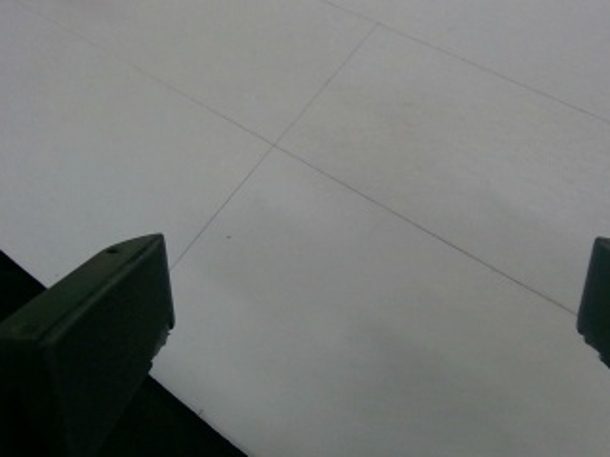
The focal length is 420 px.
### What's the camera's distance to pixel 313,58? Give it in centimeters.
21.7 centimeters

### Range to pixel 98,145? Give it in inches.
8.4 inches

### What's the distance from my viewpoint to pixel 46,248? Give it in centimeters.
19.3 centimeters

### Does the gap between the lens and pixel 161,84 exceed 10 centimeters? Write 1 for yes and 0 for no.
1

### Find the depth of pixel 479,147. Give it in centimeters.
18.5 centimeters

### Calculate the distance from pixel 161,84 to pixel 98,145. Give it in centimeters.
4.5 centimeters

